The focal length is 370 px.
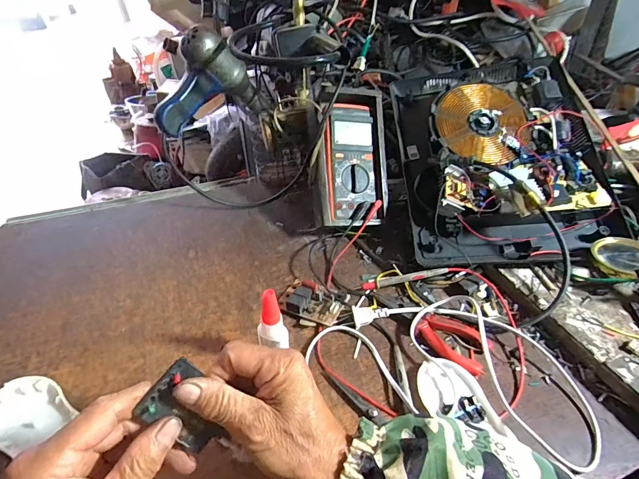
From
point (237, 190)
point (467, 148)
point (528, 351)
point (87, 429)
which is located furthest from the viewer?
point (237, 190)

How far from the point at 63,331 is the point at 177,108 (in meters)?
0.313

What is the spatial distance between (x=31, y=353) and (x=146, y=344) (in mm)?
118

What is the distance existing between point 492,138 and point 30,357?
2.203 feet

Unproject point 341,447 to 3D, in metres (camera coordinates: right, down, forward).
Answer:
(0.016, 0.145, 0.257)

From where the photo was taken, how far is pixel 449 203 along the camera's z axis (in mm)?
481

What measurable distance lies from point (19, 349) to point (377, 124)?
20.91 inches

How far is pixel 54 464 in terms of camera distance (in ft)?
0.696

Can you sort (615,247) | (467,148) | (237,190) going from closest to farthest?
(615,247), (467,148), (237,190)

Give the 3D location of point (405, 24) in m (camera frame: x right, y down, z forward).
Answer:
(0.200, -0.497, 0.846)

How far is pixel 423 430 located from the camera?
262mm

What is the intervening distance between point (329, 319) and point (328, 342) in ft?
0.088

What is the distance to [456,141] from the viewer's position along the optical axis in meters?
0.565

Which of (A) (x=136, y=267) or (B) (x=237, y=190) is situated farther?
(B) (x=237, y=190)

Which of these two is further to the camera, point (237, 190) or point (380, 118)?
point (237, 190)

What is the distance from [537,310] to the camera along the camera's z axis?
0.436m

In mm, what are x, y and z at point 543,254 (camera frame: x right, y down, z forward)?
(302, 20, 480)

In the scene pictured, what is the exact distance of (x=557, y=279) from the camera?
0.461 metres

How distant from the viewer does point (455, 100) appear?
57.8cm

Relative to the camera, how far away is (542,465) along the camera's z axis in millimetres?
271

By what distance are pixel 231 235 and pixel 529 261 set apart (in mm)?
425

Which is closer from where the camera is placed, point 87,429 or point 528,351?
point 87,429

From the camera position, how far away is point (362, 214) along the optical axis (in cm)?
54.9
